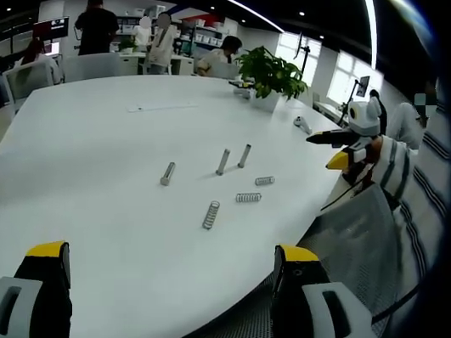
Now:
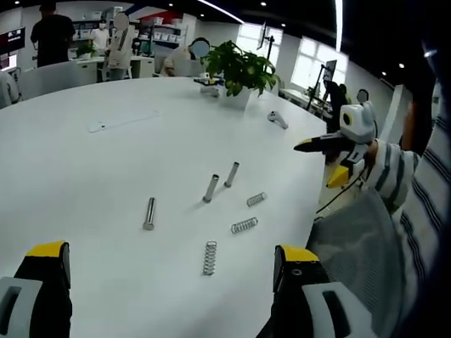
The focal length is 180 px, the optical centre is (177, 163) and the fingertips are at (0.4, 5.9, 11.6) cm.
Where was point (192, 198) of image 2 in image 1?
[206, 170]
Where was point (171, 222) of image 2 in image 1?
[184, 184]
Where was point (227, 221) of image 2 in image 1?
[233, 190]
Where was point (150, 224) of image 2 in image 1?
[167, 180]
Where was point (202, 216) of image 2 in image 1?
[212, 183]
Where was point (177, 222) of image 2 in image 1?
[189, 184]
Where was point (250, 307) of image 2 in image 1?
[241, 265]
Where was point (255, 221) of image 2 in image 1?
[259, 196]
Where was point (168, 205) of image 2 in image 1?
[184, 171]
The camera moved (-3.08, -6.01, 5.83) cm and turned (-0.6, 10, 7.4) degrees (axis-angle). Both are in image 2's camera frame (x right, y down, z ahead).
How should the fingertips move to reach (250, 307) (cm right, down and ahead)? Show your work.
Match in image 1: (241, 265)
Lens distortion: too large to triangulate
Depth ~ 17.0 cm
Right of the camera ~ 9.9 cm
Down from the camera ~ 19.6 cm
From the fingertips = (right, down, depth) - fingertips = (9.9, 19.6, 17.0) - (0.4, 5.9, 11.6) = (9.5, 13.7, 5.4) cm
Between the fingers? no
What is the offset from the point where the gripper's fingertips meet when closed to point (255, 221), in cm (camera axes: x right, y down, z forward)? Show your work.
Match in image 1: (259, 196)
Lens distortion: too large to triangulate
Depth ~ 28.9 cm
Right of the camera ~ 14.0 cm
Down from the camera ~ 10.3 cm
From the fingertips = (right, down, depth) - fingertips = (14.0, 10.3, 28.9) - (0.4, 5.9, 11.6) = (13.6, 4.4, 17.3) cm
Between the fingers? no
